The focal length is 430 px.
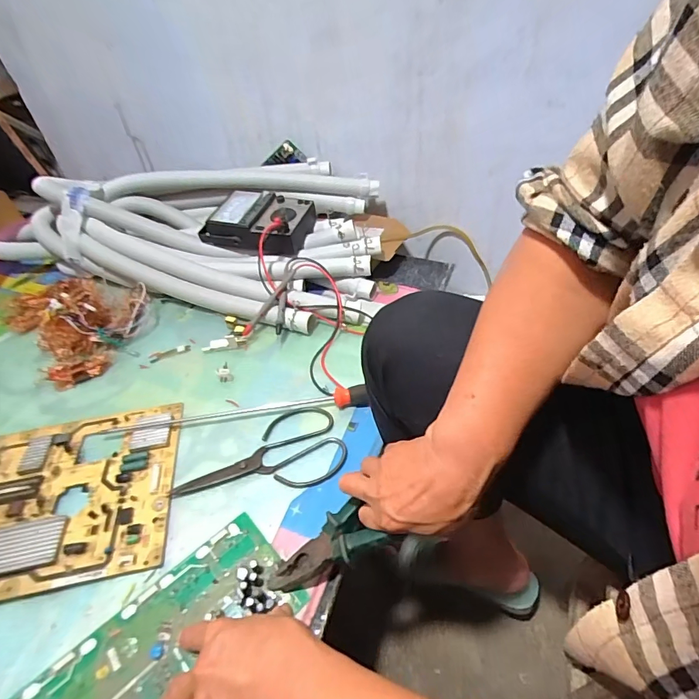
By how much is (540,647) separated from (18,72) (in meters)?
1.355

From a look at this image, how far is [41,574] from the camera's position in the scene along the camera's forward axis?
16.80 inches

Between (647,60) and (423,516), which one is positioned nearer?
(647,60)

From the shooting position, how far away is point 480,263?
90.7cm

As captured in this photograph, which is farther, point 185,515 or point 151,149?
point 151,149

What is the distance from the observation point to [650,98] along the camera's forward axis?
0.198 m

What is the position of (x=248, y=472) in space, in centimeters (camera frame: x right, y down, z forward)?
(-11.5, 14.2, 49.7)

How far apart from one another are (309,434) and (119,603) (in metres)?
0.248

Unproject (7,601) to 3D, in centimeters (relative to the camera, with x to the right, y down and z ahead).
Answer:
(-32.8, 24.2, 41.9)

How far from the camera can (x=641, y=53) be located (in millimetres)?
223

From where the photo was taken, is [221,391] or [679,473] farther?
[221,391]

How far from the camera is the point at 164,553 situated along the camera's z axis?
439mm

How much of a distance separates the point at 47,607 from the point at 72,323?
37.0 cm

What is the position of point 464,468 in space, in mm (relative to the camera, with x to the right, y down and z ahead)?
(89, 92, 331)

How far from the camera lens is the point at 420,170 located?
32.74 inches

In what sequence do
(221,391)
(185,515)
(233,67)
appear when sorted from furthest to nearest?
(233,67) → (221,391) → (185,515)

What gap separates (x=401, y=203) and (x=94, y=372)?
2.055ft

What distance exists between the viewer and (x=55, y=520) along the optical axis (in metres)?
0.464

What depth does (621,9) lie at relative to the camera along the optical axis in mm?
578

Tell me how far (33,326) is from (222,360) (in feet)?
1.076

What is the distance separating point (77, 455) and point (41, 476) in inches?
1.58

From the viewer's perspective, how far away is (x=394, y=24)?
697 mm

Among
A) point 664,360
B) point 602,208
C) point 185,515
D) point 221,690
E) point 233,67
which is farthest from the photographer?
point 233,67
